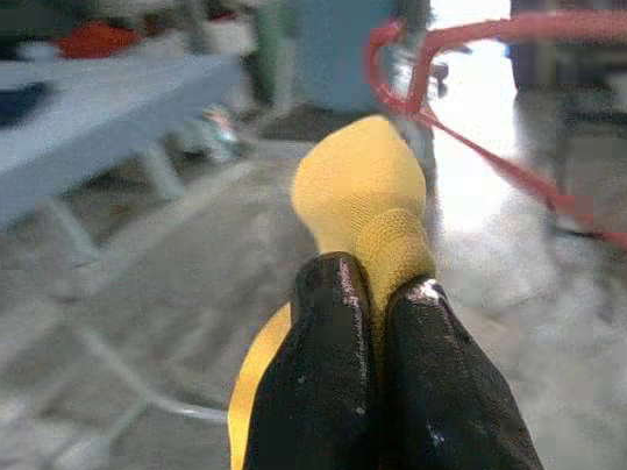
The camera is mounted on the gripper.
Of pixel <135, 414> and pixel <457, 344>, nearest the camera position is pixel <457, 344>.
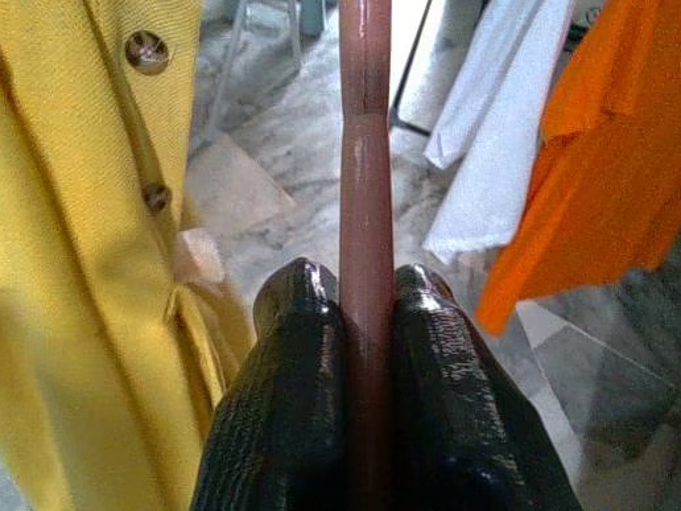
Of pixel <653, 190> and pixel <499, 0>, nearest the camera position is pixel <499, 0>.
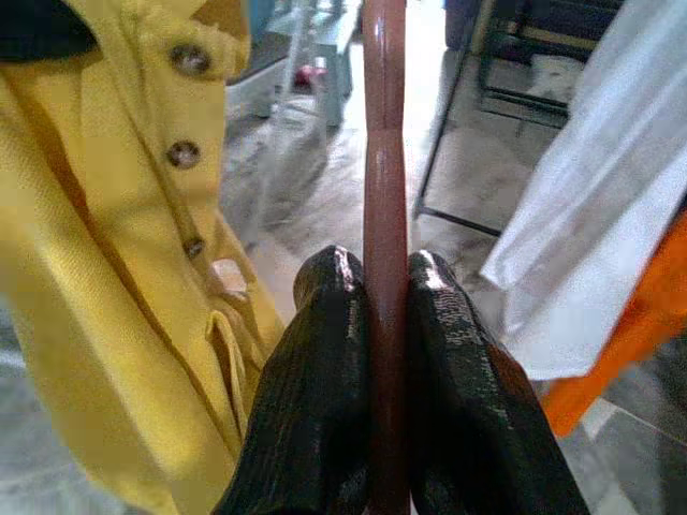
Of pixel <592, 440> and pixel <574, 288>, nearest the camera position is pixel <574, 288>.
